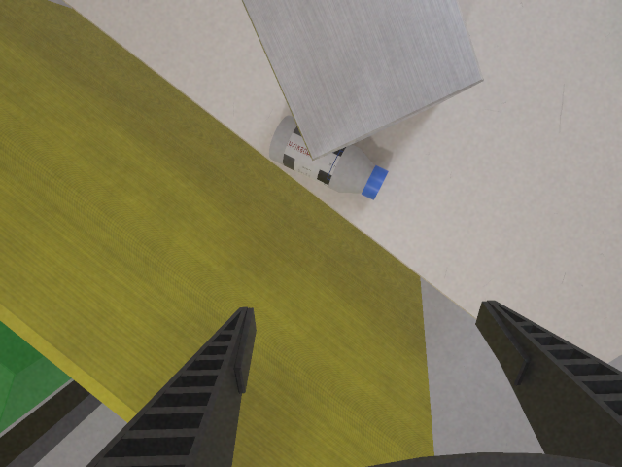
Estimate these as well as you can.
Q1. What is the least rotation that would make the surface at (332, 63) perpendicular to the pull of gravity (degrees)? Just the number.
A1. 0

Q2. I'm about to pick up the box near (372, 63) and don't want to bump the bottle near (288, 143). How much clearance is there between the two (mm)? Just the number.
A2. 6

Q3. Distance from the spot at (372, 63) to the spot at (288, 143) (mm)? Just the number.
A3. 171

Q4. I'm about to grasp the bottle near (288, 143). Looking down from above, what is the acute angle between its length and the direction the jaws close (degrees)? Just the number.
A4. 24

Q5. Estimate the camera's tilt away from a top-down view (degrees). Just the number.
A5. 24

